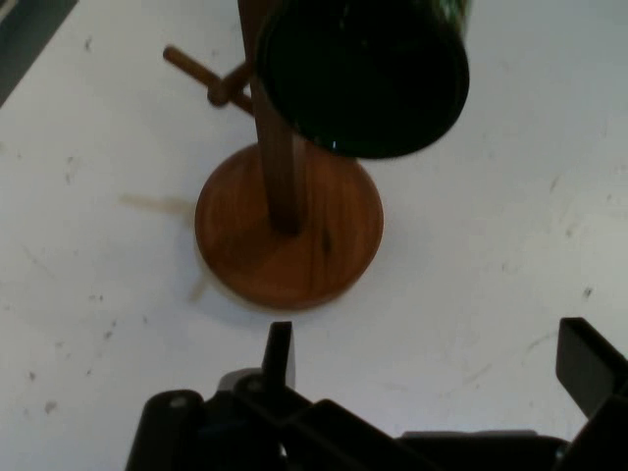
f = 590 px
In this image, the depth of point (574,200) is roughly 485 mm.
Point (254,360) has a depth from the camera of 427 mm.
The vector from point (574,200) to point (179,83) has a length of 361 mm.
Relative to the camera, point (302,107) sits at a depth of 278 mm.
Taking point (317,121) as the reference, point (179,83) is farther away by 272 mm.
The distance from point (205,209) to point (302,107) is 217 mm.
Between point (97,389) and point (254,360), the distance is 111 mm.
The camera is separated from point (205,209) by 476 mm.
